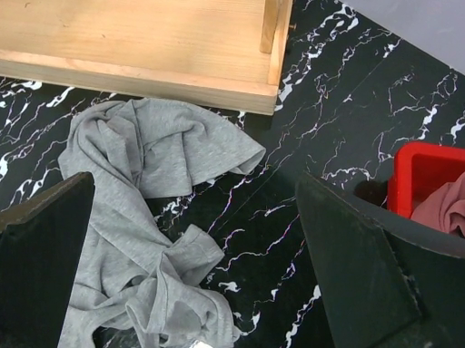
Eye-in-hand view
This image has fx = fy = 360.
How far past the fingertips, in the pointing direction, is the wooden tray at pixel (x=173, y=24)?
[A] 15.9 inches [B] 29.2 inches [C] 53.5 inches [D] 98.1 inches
[A] 15.9 inches
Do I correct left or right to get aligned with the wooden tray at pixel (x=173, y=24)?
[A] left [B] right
[A] left
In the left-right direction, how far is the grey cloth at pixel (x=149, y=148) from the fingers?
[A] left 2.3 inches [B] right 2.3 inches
[A] left 2.3 inches
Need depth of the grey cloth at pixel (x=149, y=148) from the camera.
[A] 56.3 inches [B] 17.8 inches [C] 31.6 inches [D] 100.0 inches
[B] 17.8 inches
